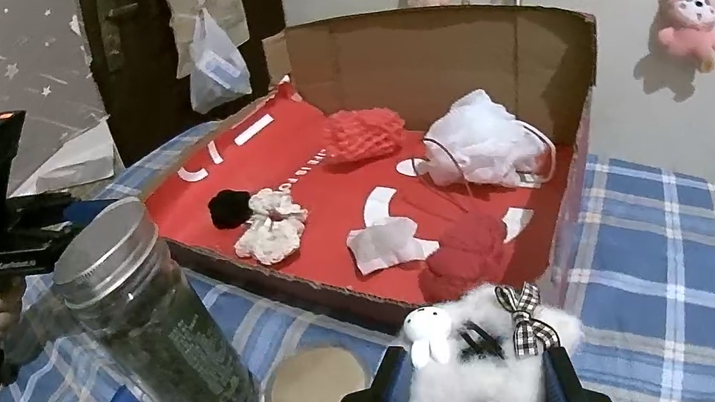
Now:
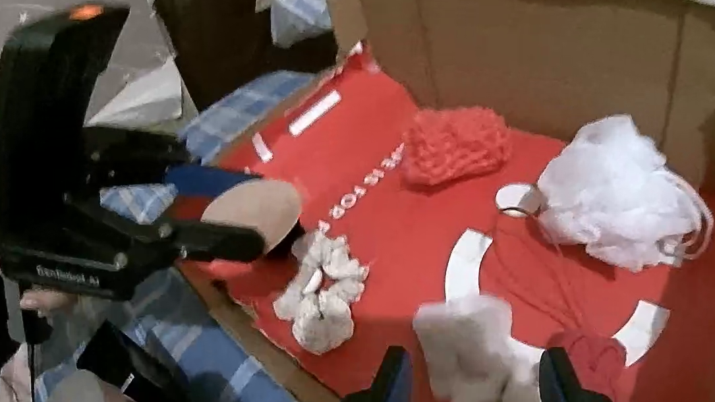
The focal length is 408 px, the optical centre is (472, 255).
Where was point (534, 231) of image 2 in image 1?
[427, 181]
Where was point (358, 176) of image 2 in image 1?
[290, 172]
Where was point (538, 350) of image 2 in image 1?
[436, 242]
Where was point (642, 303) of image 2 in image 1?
[511, 208]
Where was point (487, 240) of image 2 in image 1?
[392, 190]
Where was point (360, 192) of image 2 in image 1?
[293, 180]
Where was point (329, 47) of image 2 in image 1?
hidden
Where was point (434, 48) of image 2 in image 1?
[344, 74]
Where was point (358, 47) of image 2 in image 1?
[286, 78]
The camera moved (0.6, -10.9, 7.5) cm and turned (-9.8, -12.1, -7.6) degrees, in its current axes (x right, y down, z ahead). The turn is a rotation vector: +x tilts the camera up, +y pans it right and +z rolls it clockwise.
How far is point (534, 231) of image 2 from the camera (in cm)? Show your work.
In image 1: (427, 181)
Lens distortion: small
Corrected for the turn = (427, 181) rotated by (9.8, 12.1, 7.6) degrees = (529, 106)
Shift in y = 106 − 231 = -125 px
Pixels from centre = 106 − 255 = -149 px
Depth = (focal length × move down − pixels from centre × move ahead) ÷ shift = (408 × (-10.9) − (-149) × 7.5) ÷ (-125) = (-4447.2 − (-1117.5)) ÷ (-125) = -3329.7 ÷ (-125) = 26.6 cm
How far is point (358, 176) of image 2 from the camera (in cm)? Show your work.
In image 1: (290, 172)
Lens distortion: too large to triangulate
Depth by eye ≈ 32.7 cm
